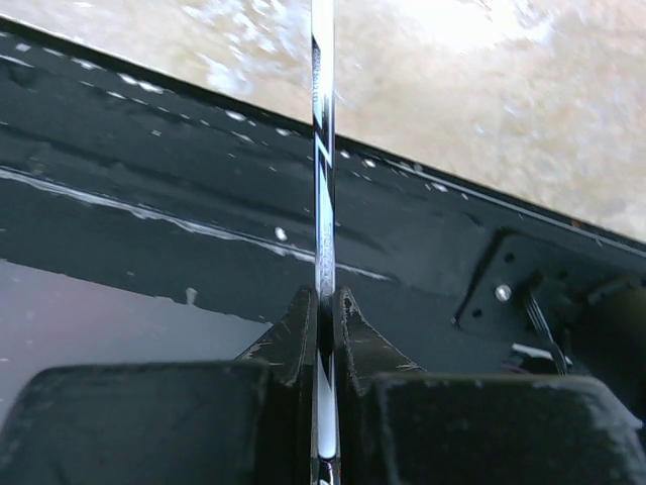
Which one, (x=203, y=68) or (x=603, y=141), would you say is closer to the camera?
(x=203, y=68)

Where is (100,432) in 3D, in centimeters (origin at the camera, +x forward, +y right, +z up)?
(3.0, -1.8, -1.4)

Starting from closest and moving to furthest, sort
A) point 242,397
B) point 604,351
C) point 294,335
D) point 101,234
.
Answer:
point 242,397 < point 294,335 < point 101,234 < point 604,351

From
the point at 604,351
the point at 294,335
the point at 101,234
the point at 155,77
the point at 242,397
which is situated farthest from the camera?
the point at 604,351

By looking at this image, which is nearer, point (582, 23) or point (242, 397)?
point (242, 397)

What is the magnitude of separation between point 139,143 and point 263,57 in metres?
0.073

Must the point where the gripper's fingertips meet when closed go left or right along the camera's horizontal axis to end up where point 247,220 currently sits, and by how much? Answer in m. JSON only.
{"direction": "left", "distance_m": 0.043}

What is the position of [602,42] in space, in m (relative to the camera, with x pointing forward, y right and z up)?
(0.198, 0.137, 0.104)

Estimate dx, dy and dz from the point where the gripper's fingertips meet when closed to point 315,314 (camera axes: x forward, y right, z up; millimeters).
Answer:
(-37, -3, -1)

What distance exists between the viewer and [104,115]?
0.607 ft

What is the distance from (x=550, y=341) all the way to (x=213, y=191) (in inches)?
9.22

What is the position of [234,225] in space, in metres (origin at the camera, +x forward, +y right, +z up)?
(0.213, -0.052, 0.012)

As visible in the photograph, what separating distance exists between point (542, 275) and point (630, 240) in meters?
0.064

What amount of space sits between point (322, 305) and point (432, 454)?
93 mm

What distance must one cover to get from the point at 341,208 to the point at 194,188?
0.255 ft

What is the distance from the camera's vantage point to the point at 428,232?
0.751 feet

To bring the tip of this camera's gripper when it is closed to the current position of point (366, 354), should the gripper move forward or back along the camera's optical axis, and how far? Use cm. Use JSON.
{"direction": "back", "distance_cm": 6.5}

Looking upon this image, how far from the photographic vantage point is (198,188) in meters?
0.203

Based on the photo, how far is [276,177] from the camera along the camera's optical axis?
206 mm

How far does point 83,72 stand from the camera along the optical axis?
0.582 feet

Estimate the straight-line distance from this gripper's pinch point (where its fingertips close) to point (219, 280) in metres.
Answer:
0.097

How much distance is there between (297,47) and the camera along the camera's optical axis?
0.607 ft

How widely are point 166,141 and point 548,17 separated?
0.642ft

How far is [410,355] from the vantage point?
0.263 m

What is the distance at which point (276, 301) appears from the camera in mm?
234

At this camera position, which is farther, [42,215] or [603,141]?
[603,141]

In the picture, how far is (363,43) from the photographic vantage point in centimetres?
18.7
